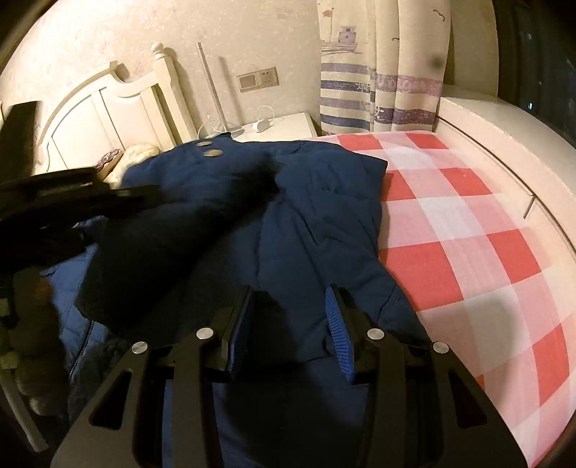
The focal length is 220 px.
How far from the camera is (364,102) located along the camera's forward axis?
20.42 inches

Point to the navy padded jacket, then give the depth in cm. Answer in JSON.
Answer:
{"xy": [288, 223], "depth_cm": 15.2}

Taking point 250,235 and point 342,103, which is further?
point 342,103

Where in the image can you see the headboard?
(107,107)

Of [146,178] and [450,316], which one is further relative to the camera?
[146,178]

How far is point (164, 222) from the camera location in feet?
0.42

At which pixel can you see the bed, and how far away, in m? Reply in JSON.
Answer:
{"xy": [468, 234], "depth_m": 0.144}

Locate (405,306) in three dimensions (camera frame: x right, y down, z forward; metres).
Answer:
(0.060, 0.036, 0.101)

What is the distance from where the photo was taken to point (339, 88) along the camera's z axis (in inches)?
20.59

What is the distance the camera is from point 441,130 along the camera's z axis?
0.864 ft

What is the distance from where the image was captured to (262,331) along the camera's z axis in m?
0.11

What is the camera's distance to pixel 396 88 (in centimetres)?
24.9

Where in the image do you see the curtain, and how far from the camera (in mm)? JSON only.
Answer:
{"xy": [381, 72], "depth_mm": 247}

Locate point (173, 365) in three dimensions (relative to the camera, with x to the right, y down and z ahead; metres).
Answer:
(-0.041, 0.046, 0.061)

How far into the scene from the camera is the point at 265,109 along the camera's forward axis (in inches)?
32.74

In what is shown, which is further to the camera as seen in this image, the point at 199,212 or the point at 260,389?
the point at 199,212

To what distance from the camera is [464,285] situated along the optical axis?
0.12 metres

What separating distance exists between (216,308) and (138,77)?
1114 millimetres

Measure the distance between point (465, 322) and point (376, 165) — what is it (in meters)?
0.15

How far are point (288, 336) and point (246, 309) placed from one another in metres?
0.03

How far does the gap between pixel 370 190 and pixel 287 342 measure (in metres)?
0.12
